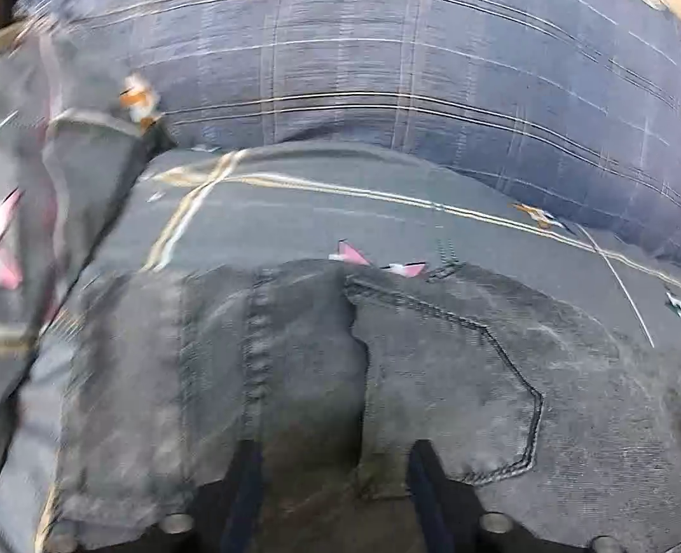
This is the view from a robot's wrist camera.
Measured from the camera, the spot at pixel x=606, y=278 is 347 mm away.
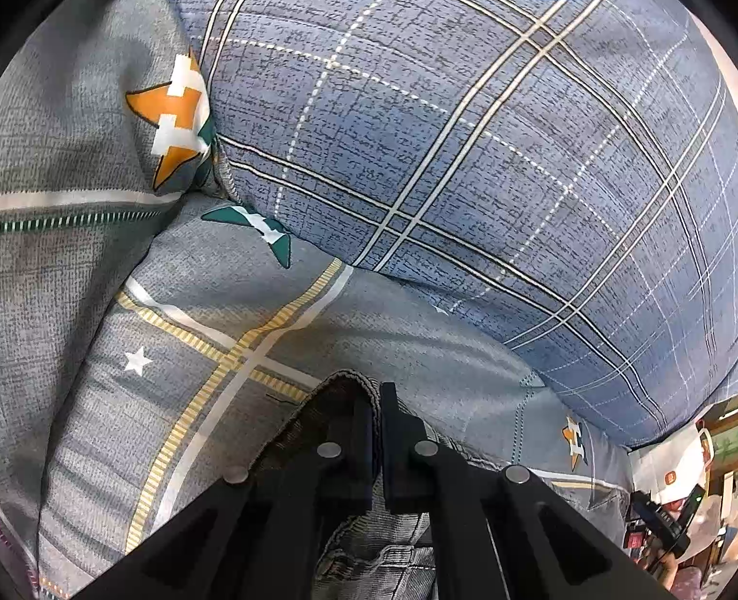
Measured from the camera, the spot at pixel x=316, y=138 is 142 mm away.
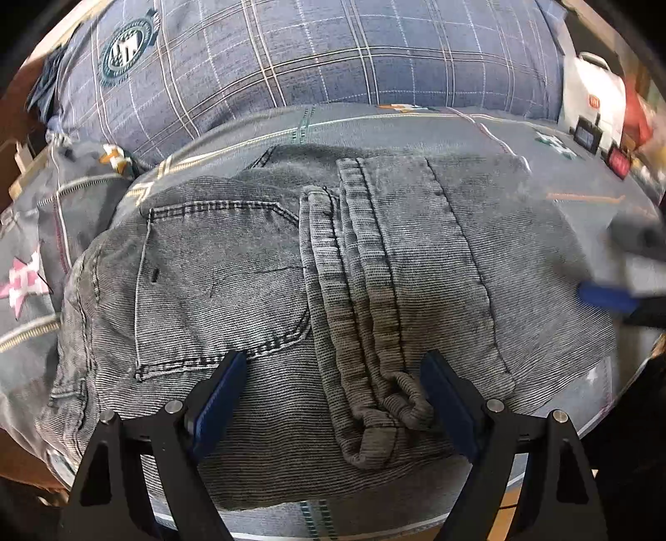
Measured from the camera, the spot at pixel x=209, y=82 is 264 mm away.
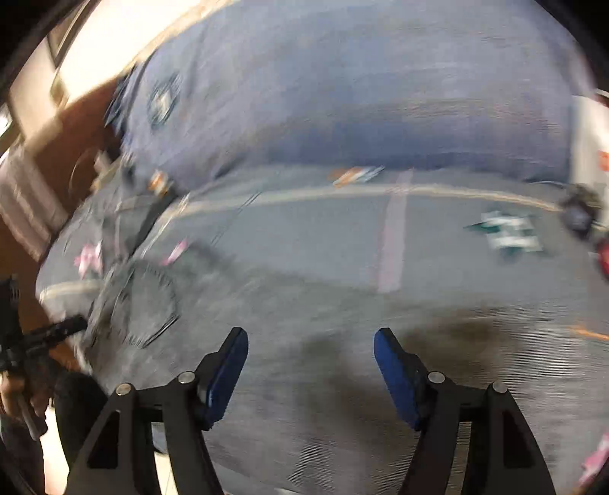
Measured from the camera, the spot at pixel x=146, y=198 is 456 mm away.
